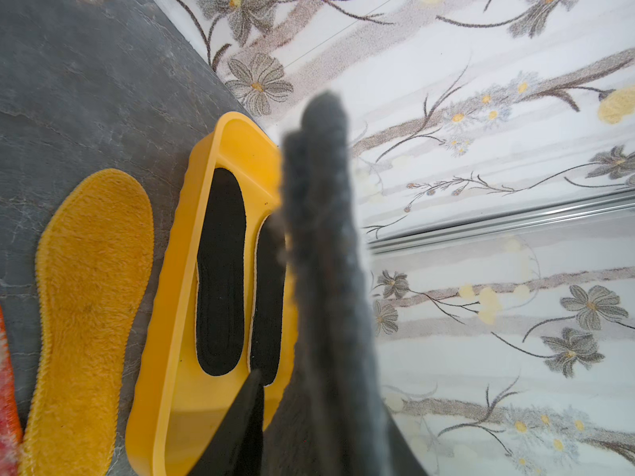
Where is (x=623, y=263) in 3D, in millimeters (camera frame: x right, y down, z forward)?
(722, 56, 644)

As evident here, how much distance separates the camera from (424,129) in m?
0.520

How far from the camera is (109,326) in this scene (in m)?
0.210

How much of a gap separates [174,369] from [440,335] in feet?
2.365

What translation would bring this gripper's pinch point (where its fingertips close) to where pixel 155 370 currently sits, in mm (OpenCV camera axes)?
(-119, 43, 101)

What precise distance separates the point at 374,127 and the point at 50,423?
1.784 ft

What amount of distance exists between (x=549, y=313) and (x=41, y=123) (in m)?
0.949

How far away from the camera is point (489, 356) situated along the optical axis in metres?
0.682

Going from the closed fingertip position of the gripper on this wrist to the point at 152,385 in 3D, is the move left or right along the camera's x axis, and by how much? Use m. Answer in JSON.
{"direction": "left", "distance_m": 0.118}

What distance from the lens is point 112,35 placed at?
10.12 inches

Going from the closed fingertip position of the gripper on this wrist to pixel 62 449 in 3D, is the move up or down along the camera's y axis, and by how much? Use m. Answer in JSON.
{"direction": "down", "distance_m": 0.081}

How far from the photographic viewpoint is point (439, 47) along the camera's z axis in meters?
0.394

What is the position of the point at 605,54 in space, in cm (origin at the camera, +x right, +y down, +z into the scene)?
(42.9, -25.8, 40.2)

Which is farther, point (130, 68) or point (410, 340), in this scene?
point (410, 340)

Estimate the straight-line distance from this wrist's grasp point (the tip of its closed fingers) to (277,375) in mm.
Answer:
310

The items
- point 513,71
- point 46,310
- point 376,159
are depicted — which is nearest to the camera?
point 46,310

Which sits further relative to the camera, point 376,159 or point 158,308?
point 376,159

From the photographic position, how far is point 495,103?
47.3 cm

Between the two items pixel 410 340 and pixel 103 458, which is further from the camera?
pixel 410 340

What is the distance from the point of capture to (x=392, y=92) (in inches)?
17.87

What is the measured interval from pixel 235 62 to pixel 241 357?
1.314 ft

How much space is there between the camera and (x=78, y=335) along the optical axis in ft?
0.625

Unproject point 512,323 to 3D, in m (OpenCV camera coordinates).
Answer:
(0.495, 0.203, 0.689)

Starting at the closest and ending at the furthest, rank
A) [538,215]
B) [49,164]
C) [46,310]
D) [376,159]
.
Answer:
[46,310], [49,164], [376,159], [538,215]

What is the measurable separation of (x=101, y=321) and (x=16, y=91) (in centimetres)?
17.0

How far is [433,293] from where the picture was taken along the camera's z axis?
785 millimetres

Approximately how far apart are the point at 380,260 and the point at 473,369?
36.7cm
